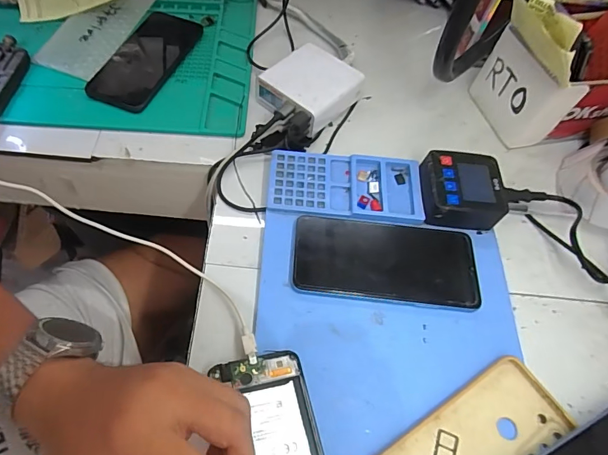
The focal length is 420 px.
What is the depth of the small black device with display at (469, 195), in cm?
41.1
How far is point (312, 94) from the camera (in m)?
0.447
